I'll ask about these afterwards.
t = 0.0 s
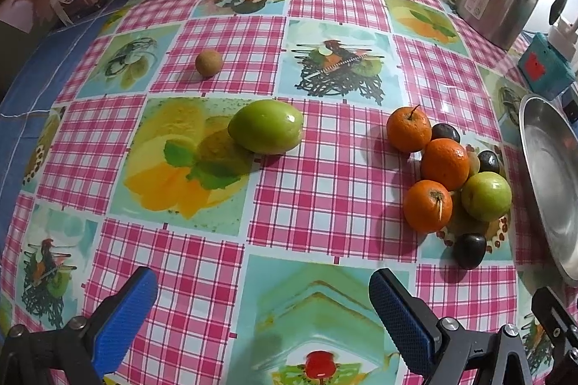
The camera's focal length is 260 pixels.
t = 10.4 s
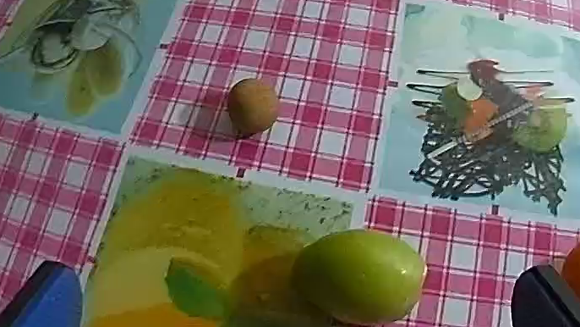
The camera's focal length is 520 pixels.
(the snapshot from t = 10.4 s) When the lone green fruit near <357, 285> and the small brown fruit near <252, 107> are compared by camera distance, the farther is the small brown fruit.
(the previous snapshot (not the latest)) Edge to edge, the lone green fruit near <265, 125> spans 5.2cm.
